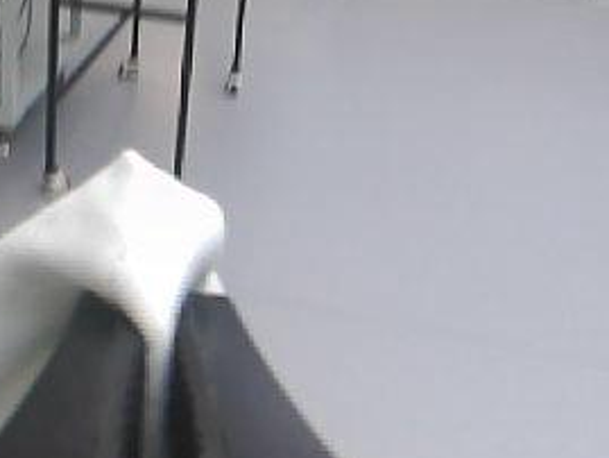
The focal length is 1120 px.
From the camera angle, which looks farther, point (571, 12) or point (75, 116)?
point (571, 12)

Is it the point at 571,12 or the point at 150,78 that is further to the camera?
the point at 571,12

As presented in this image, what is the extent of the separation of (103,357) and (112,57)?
3.715 meters

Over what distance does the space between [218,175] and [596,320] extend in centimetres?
98.7

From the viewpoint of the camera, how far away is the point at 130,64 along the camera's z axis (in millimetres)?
3644

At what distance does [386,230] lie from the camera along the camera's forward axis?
283.9cm

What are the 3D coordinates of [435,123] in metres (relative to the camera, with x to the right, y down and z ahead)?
(0.390, -0.317, 3.424)

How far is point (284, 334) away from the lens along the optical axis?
7.903 ft

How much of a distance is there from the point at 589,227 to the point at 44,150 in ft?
4.844

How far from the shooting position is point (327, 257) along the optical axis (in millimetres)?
2692

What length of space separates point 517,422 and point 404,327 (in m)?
0.323

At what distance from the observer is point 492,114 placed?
353.9cm

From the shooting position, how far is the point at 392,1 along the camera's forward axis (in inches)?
174.18

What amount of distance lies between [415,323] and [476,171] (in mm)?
798

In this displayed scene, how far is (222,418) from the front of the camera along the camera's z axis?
93mm

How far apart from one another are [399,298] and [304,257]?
24.2 cm

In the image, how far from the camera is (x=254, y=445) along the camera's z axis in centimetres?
9.0

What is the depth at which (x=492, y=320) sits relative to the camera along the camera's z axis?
2.554 metres

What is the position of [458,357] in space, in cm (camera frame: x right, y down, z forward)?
(30.7, 25.5, 242.4)

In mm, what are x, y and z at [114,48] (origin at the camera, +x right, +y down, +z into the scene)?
(-649, -615, 3782)
